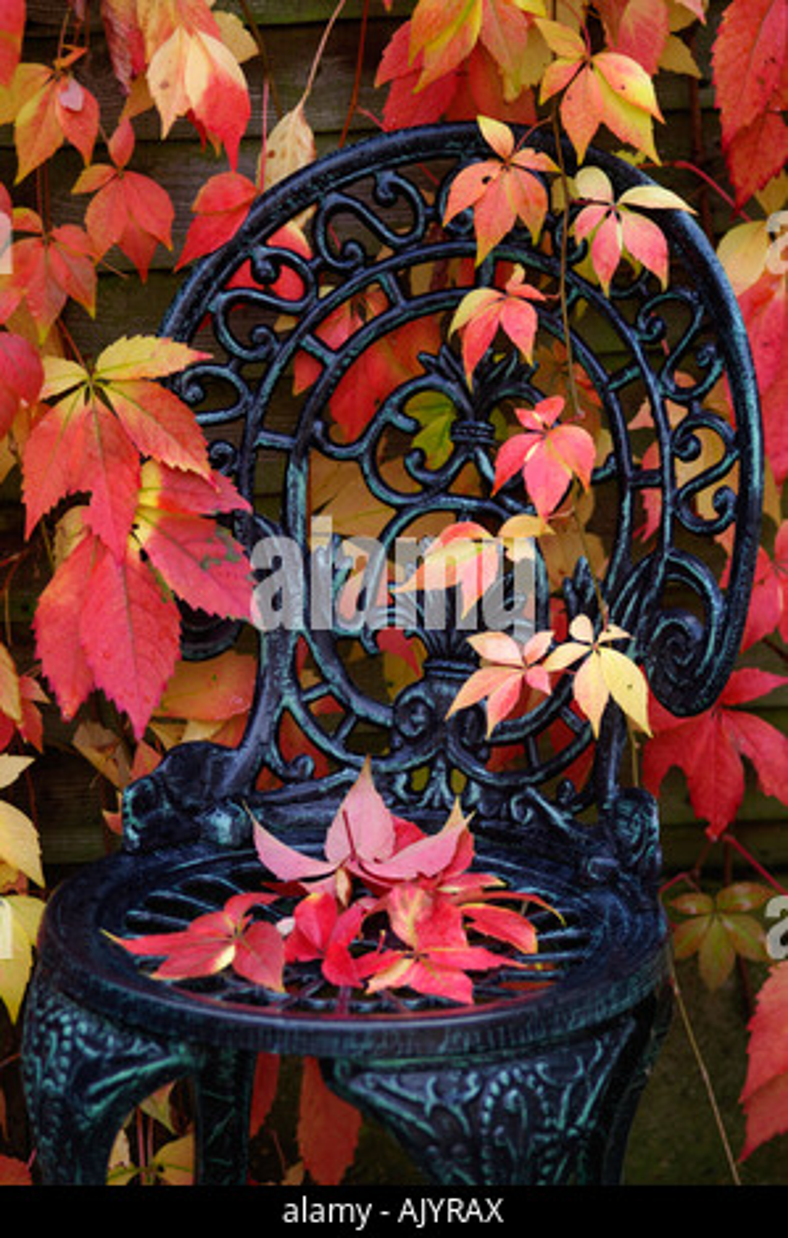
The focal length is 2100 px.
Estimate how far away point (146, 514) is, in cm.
152.0
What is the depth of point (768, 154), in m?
1.646
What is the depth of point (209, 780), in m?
1.567
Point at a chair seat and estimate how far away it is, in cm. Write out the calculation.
Location: (325, 1015)
Opposite edges: (40, 952), (662, 978)
Apparent span = sqrt((662 - 40)**2 + (978 - 952)**2) = 623 px
Real span ~ 39.0 cm
Distance = focal length * real span / apparent span = 2100 * 39.0 / 623 = 131.5 cm
